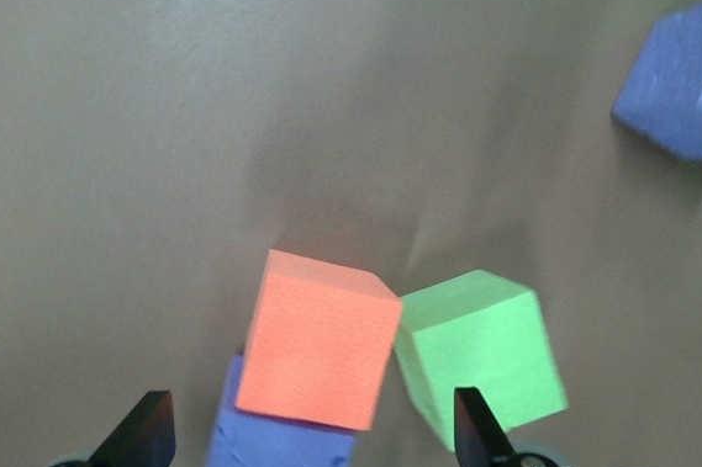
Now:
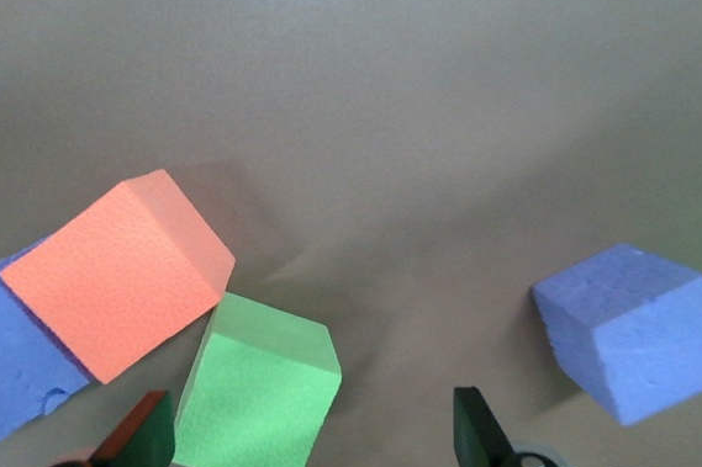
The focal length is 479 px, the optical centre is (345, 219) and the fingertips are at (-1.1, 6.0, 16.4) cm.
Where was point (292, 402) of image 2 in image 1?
[511, 338]
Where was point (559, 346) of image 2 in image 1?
[672, 141]
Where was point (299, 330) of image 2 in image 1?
[465, 286]
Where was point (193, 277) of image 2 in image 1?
[370, 302]
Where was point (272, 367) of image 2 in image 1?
[475, 324]
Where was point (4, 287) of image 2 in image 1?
[246, 414]
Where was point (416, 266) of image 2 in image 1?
[510, 171]
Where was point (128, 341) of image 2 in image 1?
[361, 386]
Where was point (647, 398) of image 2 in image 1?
out of view
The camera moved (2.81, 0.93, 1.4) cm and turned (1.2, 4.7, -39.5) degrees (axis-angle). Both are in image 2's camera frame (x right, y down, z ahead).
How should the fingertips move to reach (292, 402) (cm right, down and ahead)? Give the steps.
In image 1: (511, 338)
Lens distortion: small
With the camera's turn undone = (511, 338) rotated by (-1.2, -4.7, 39.5) degrees = (357, 411)
Shift in x = 357 − 292 = 65 px
Pixels from centre = 357 − 345 = 12 px
Depth = (focal length × move right − pixels from centre × move ahead) / shift = (479 × 2.81 − 12 × 1.4) / 65 = (1345.99 − 16.8) / 65 = 1329.19 / 65 = 20.4 cm
Right of the camera = (x − centre x) × depth / focal length = (292 − 345) × 20.4 / 479 = -2.3 cm
Down from the camera = (y − centre y) × depth / focal length = (402 − 219) × 20.4 / 479 = 7.8 cm
Offset = (right, down, depth) − fingertips = (-2.3, 7.8, 20.4) − (-1.1, 6.0, 16.4) = (-1.2, 1.8, 4.0) cm
Between the fingers? no
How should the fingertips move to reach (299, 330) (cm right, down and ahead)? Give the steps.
In image 1: (465, 286)
Lens distortion: small
With the camera's turn undone = (465, 286) rotated by (-1.2, -4.7, 39.5) degrees = (355, 342)
Shift in x = 355 − 299 = 56 px
Pixels from centre = 355 − 345 = 10 px
Depth = (focal length × move right − pixels from centre × move ahead) / shift = (479 × 2.81 − 10 × 1.4) / 56 = (1345.99 − 14) / 56 = 1331.99 / 56 = 23.8 cm
Right of the camera = (x − centre x) × depth / focal length = (299 − 345) × 23.8 / 479 = -2.3 cm
Down from the camera = (y − centre y) × depth / focal length = (330 − 219) × 23.8 / 479 = 5.5 cm
Offset = (right, down, depth) − fingertips = (-2.3, 5.5, 23.8) − (-1.1, 6.0, 16.4) = (-1.2, -0.5, 7.4) cm
Between the fingers? no
